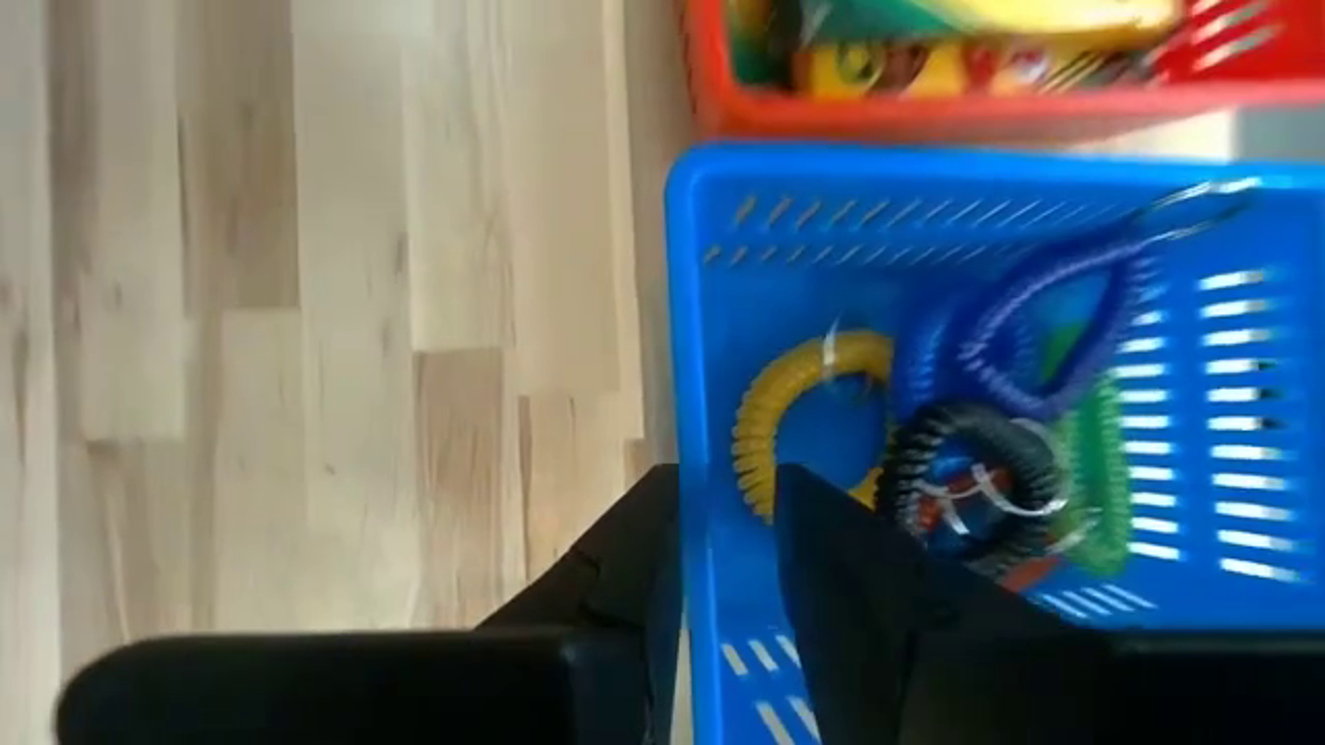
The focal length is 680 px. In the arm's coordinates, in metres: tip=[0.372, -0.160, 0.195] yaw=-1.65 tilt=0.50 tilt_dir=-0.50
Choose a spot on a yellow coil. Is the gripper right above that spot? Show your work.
Yellow coil: pixel (862, 350)
Spot straight below the gripper: (604, 455)
Gap right in the picture ≈ 0.047 m
Gap up in the picture ≈ 0.031 m
Picture right, in the arm's axes = (cos(yaw), sin(yaw)) = (cos(-1.65), sin(-1.65)) = (-0.079, -0.997)
Picture up, in the arm's axes = (-sin(yaw), cos(yaw)) = (0.997, -0.079)
Move = gap right × picture right + gap up × picture up = 0.047 × (-0.079, -0.997) + 0.031 × (0.997, -0.079) = (0.027, -0.049) m
Goal = tip + move = (0.372, -0.160) + (0.027, -0.049) = (0.399, -0.209) m
Distance to move = √(0.027² + (-0.049)²) = 0.056 m
Lined up (within 0.02 m)? 0.056 ≥ 0.02, so no
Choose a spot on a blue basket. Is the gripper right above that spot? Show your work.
Blue basket: pixel (1230, 404)
Spot straight below the gripper: (604, 455)
Gap right in the picture ≈ 0.139 m
Gap up in the picture ≈ 0.018 m
Picture right, in the arm's axes = (cos(yaw), sin(yaw)) = (cos(-1.65), sin(-1.65)) = (-0.079, -0.997)
Picture up, in the arm's axes = (-sin(yaw), cos(yaw)) = (0.997, -0.079)
Move = gap right × picture right + gap up × picture up = 0.139 × (-0.079, -0.997) + 0.018 × (0.997, -0.079) = (0.007, -0.140) m
Goal = tip + move = (0.372, -0.160) + (0.007, -0.140) = (0.379, -0.300) m
Distance to move = √(0.007² + (-0.140)²) = 0.140 m
Lined up (within 0.02 m)? 0.140 ≥ 0.02, so no
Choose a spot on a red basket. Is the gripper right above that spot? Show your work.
Red basket: pixel (1245, 54)
Spot straight below the gripper: (604, 455)
Gap right in the picture ≈ 0.131 m
Gap up in the picture ≈ 0.101 m
Picture right, in the arm's axes = (cos(yaw), sin(yaw)) = (cos(-1.65), sin(-1.65)) = (-0.079, -0.997)
Picture up, in the arm's axes = (-sin(yaw), cos(yaw)) = (0.997, -0.079)
Move = gap right × picture right + gap up × picture up = 0.131 × (-0.079, -0.997) + 0.101 × (0.997, -0.079) = (0.090, -0.139) m
Goal = tip + move = (0.372, -0.160) + (0.090, -0.139) = (0.462, -0.299) m
Distance to move = √(0.090² + (-0.139)²) = 0.166 m
Lined up (within 0.02 m)? 0.166 ≥ 0.02, so no
